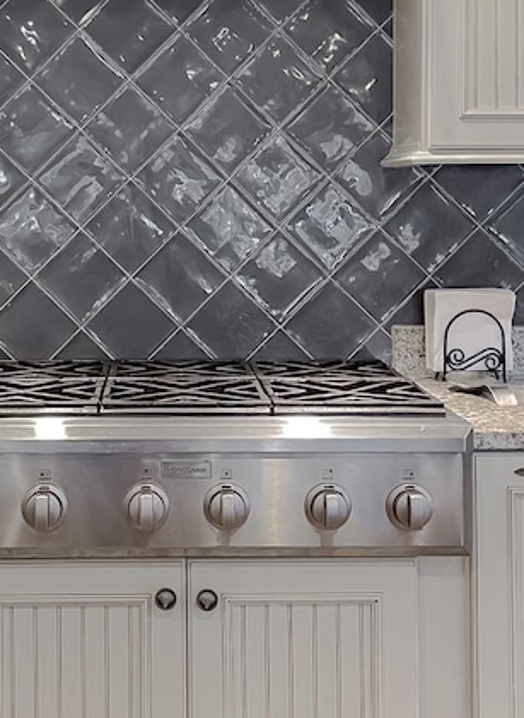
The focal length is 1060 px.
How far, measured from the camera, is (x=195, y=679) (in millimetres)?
1846

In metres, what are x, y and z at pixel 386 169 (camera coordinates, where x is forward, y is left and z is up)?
(2.37, -0.28, 0.42)

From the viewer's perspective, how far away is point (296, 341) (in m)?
2.39

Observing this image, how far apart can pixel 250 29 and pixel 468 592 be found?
124cm

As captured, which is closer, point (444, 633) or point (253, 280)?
point (444, 633)

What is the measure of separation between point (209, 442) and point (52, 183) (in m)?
0.82

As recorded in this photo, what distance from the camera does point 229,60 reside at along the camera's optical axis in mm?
2297

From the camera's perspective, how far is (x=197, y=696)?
72.8 inches

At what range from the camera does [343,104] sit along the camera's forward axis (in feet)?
7.67

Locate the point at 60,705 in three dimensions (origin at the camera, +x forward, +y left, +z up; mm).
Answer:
(1828, 341, -579)

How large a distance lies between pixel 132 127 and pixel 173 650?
3.63 ft

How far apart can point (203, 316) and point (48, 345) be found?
1.16 ft

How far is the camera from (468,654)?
6.23 ft

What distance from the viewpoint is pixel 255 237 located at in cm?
236

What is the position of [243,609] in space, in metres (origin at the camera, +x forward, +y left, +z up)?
(1.84, 0.03, -0.42)

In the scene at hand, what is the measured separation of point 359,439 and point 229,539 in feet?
0.90

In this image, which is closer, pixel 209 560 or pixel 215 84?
pixel 209 560

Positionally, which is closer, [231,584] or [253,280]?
[231,584]

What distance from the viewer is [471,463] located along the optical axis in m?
1.86

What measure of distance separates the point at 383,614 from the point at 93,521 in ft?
1.69

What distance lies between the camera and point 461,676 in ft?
6.24
